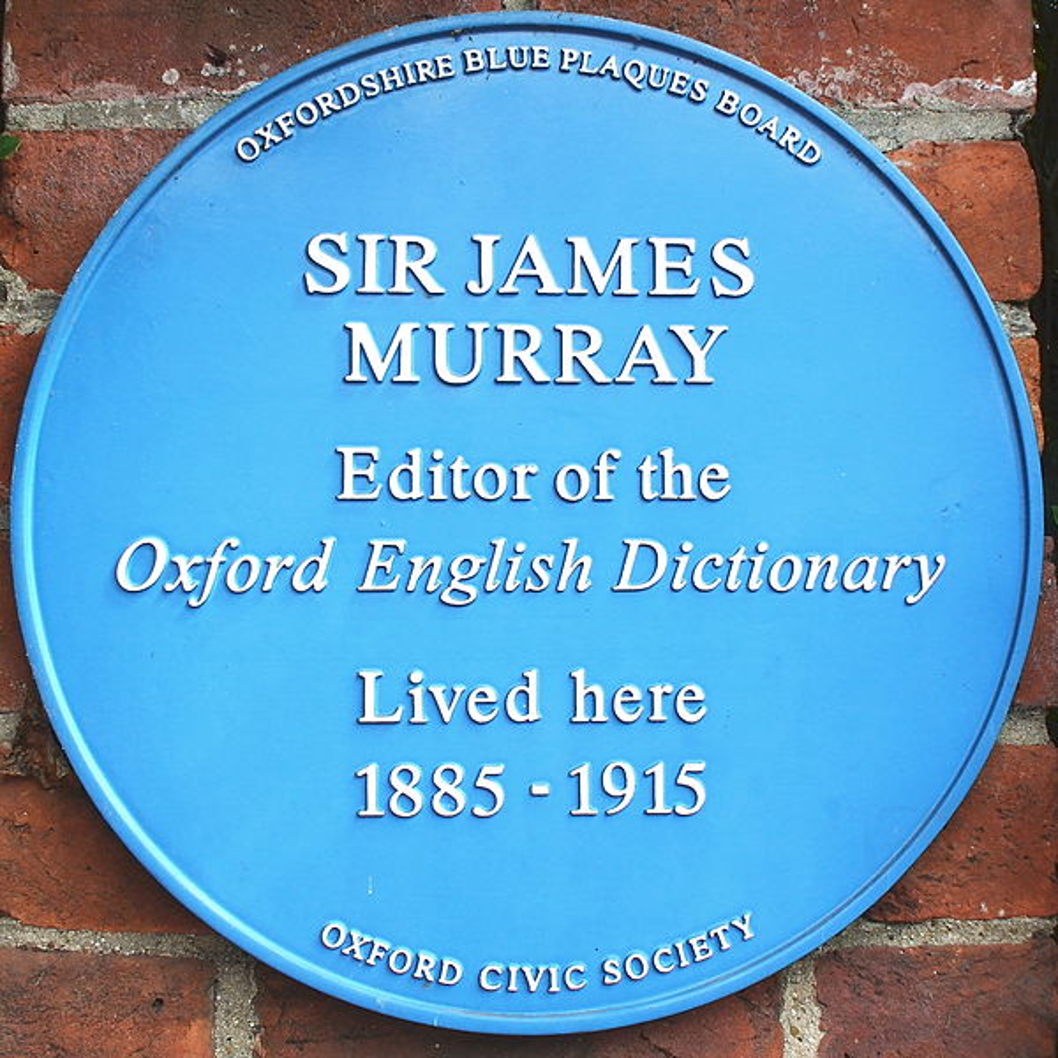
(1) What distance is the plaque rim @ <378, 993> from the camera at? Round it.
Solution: About 72cm from the camera.
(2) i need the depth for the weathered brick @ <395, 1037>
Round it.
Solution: About 74cm from the camera.
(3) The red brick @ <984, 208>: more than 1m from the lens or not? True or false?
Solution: False
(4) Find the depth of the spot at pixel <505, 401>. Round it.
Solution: Roughly 74cm from the viewpoint.
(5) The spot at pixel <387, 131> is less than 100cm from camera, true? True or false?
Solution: True
